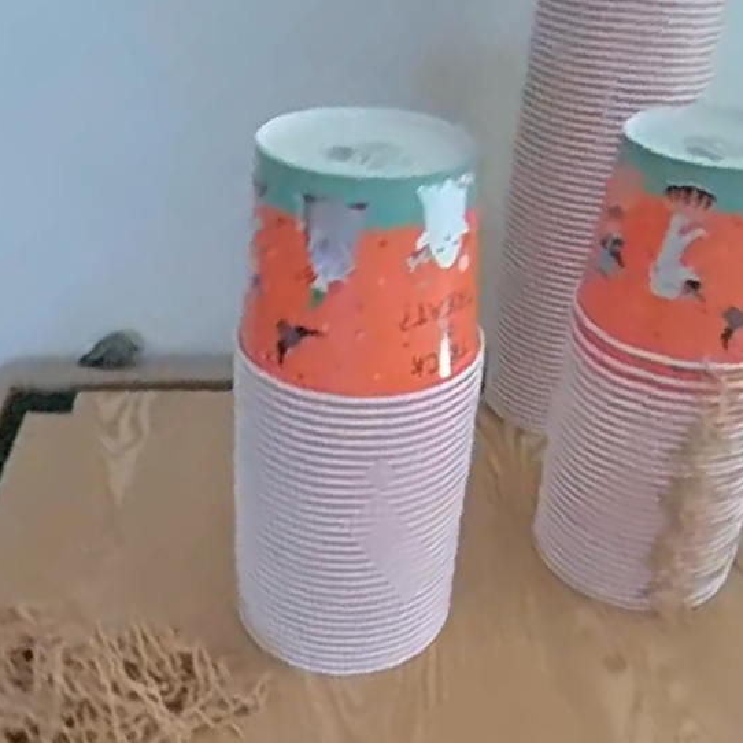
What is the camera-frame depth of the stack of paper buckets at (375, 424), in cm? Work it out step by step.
Edge pixels: (357, 106), (357, 675)
Actual size across the view ≈ 37.5 cm
Apparent size = 675 − 106 = 569 px
Focal length ≈ 960 px
Depth = focal length × actual size / apparent size = 960 × 37.5 / 569 = 63.3 cm
